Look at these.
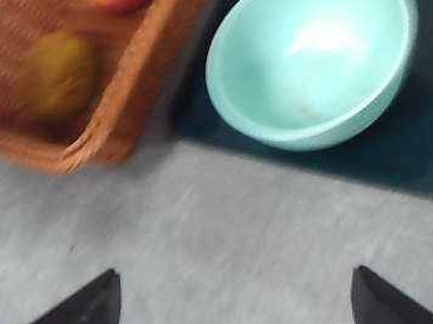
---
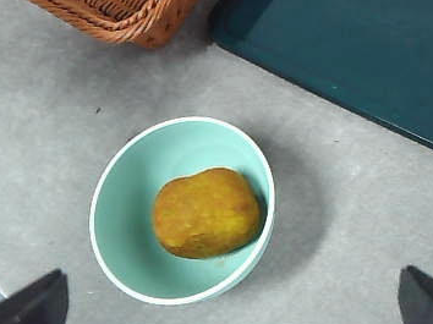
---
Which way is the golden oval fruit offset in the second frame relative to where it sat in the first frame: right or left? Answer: right
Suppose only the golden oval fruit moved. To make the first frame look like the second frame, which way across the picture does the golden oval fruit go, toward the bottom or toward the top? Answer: toward the bottom
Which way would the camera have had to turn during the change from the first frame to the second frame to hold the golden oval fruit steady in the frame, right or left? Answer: right
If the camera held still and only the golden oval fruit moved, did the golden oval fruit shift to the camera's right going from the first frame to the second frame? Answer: yes
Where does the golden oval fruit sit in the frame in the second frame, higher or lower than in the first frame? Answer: lower
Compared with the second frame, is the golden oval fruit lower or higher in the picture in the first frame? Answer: higher
